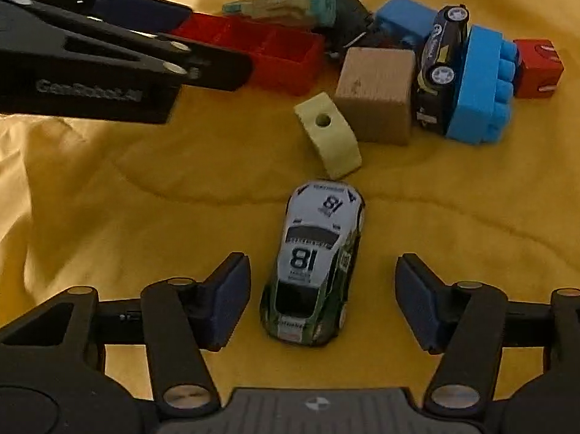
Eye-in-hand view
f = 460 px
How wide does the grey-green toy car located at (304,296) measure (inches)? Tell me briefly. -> 1.0 inches or so.
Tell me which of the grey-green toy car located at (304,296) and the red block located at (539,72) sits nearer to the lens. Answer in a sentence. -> The grey-green toy car sits closer.
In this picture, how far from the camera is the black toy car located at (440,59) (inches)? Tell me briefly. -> 7.3 inches.
